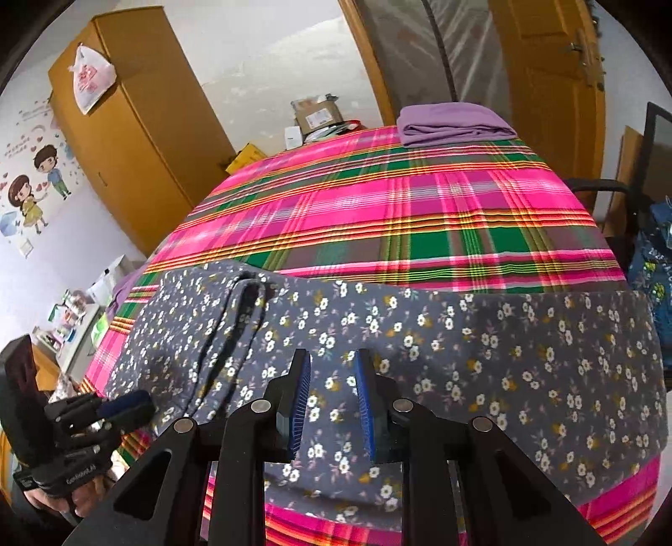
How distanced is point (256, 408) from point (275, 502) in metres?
0.09

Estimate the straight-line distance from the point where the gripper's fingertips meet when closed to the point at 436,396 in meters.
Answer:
0.07

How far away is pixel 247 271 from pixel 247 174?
0.50 m

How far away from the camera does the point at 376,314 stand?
0.620 ft

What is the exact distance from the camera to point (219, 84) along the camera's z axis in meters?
1.07

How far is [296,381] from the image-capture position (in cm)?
9.4

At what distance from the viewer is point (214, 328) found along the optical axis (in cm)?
21.8

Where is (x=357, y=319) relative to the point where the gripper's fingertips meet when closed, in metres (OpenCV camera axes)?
(0.015, -0.014, 0.064)

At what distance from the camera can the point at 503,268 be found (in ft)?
0.61

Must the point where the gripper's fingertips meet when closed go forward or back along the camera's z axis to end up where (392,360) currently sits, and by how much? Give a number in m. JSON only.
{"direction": "forward", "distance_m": 0.036}

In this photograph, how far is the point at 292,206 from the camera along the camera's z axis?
1.242ft

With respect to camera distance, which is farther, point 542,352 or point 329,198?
point 329,198

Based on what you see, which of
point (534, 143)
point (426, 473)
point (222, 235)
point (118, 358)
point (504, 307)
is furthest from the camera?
point (534, 143)

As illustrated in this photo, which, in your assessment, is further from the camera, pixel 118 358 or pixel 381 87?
pixel 381 87

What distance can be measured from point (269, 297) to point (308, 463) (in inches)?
6.05

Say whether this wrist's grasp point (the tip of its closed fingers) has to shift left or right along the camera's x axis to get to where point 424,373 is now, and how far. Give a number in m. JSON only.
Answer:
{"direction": "right", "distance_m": 0.055}

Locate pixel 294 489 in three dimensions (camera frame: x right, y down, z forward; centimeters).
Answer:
(-2.4, 12.0, 12.0)

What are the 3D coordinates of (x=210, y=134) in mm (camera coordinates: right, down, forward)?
(-751, -927, 1224)

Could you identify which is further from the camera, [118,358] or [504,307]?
[118,358]

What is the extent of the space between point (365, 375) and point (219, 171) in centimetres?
159.7

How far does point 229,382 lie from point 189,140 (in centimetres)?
145.1

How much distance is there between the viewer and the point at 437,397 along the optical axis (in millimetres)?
138

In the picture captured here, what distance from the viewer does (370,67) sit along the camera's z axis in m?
0.95

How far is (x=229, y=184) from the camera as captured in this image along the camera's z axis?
62.5cm

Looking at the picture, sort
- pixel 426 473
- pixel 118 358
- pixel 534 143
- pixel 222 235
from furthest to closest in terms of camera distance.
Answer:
1. pixel 534 143
2. pixel 222 235
3. pixel 118 358
4. pixel 426 473

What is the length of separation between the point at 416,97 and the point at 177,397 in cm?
177.1

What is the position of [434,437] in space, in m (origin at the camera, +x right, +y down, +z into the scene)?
(0.029, 0.043, 0.062)
